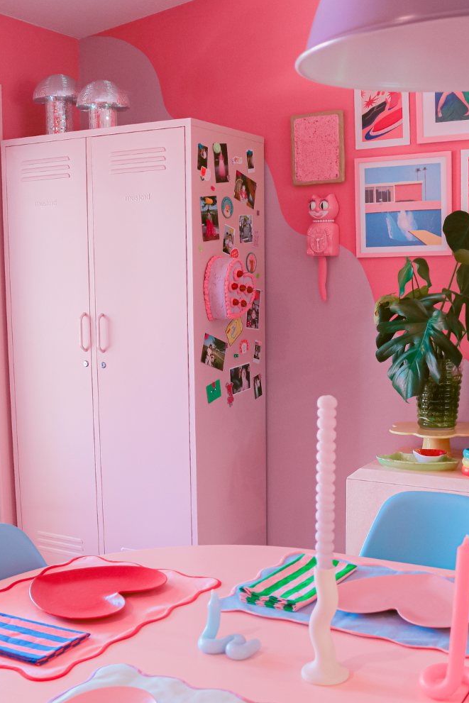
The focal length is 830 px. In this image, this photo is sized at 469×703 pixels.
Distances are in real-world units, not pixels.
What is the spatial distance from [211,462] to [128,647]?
173 cm

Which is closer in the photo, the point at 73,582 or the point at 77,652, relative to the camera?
the point at 77,652

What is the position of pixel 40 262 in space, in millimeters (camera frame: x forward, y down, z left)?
(3347, -353, 773)

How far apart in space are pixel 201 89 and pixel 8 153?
83 centimetres

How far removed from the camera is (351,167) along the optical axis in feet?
10.6

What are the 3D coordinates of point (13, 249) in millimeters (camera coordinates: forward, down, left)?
(3405, -410, 891)

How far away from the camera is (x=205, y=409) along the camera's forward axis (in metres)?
3.08

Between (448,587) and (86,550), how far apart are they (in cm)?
203

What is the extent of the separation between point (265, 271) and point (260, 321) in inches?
8.6

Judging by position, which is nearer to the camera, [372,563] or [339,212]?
[372,563]

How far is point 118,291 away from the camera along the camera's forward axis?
3.16 meters

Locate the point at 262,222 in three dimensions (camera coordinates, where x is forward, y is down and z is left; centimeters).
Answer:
(343, -53, -12)

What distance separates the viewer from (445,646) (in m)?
1.36

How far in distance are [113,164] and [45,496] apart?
1366 millimetres

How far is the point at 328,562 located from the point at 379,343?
1.64 metres

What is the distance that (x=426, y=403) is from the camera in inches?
111

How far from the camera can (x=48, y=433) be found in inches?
133

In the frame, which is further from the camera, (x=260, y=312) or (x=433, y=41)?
(x=260, y=312)

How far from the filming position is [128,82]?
3.67 metres

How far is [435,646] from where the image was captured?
136 centimetres

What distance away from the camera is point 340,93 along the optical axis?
324 centimetres

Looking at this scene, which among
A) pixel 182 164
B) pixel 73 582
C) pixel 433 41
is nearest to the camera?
pixel 433 41

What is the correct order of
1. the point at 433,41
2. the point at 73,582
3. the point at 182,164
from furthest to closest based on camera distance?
the point at 182,164
the point at 73,582
the point at 433,41
